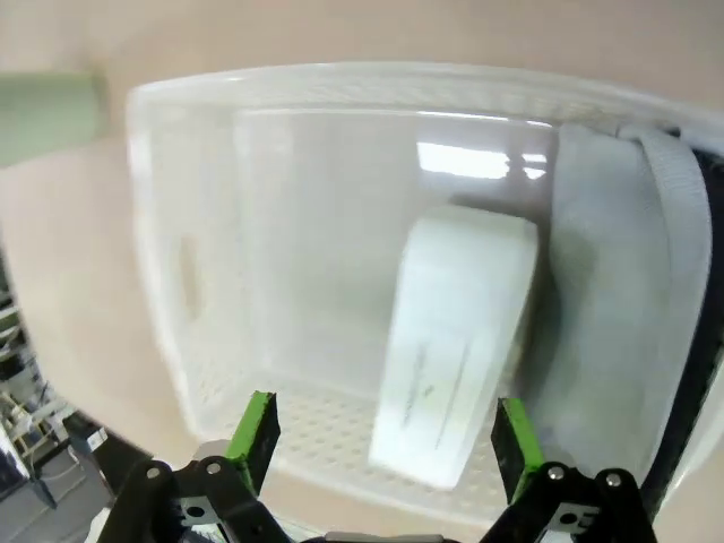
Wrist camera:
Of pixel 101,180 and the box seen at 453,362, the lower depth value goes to the box seen at 453,362.
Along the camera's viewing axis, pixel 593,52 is 14 centimeters out.
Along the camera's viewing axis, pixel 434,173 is 19 centimeters out.
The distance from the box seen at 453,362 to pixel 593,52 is 15 centimeters.
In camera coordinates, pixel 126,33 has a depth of 24 centimeters.
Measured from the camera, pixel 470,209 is 18 centimeters away.
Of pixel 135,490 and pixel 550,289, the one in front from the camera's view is pixel 135,490.
